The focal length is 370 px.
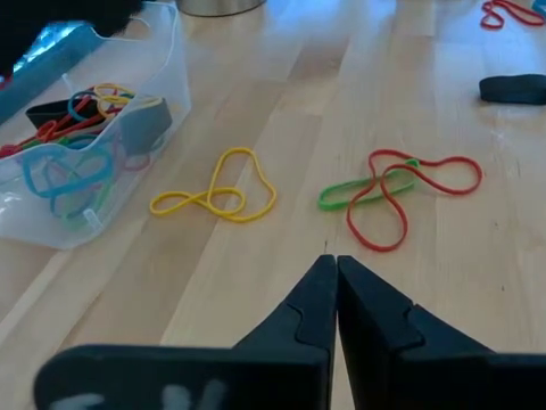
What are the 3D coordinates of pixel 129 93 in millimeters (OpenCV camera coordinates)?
(-134, -104, 351)

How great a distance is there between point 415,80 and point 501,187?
14.7 centimetres

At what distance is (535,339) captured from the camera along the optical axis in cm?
17.7

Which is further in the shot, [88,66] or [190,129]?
[88,66]

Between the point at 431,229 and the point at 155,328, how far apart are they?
17.3cm

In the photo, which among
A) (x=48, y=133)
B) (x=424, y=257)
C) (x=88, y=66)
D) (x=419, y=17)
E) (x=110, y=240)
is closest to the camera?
(x=424, y=257)

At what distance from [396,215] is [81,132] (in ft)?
0.837

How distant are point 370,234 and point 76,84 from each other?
331 mm

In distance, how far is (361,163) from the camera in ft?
0.898

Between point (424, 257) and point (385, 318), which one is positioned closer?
point (385, 318)

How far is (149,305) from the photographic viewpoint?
0.207 m

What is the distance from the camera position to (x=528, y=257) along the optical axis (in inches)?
8.22

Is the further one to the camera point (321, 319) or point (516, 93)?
point (516, 93)

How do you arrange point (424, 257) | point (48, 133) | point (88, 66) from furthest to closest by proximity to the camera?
1. point (88, 66)
2. point (48, 133)
3. point (424, 257)

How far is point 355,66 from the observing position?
370 mm

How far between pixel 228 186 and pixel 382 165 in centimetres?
11.4

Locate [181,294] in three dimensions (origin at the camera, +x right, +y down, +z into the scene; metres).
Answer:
(-0.052, 0.051, 0.210)

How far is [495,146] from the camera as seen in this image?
0.907 ft

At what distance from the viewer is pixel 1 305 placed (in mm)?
214

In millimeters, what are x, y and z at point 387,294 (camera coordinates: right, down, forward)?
(25, 19, 78)

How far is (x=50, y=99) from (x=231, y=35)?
20.5 centimetres

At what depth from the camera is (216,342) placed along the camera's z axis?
19.0 centimetres

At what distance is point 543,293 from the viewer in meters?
0.193
